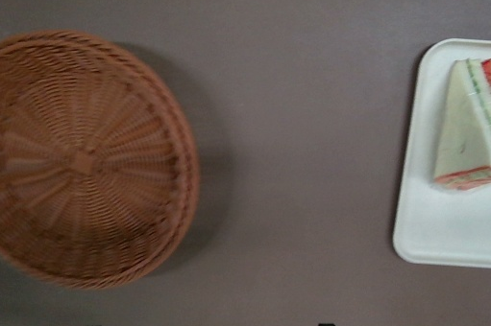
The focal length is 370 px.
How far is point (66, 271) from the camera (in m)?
0.445
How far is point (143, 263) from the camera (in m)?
0.432
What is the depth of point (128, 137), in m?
0.443
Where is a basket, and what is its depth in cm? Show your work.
Position in the image: (76, 167)
Endpoints: (76, 32), (76, 287)
Size in pixels = 287 - 32 = 255 px
Actual size ≈ 28.6 cm
Distance = focal length × actual size / size in pixels = 370 × 28.6 / 255 = 41.5 cm
